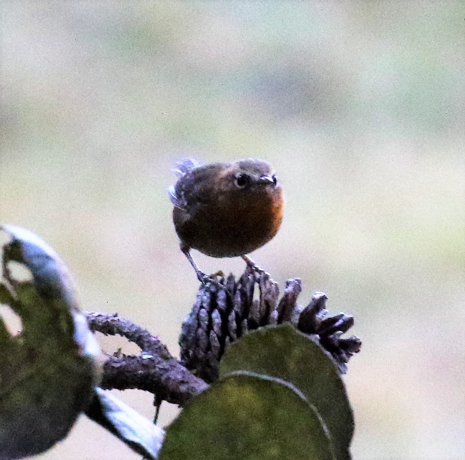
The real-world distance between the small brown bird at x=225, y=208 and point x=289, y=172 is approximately 82 mm.
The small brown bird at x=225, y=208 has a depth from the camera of 524 mm.
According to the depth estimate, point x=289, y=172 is 592 mm from the camera.
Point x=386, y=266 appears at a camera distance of 591 mm.
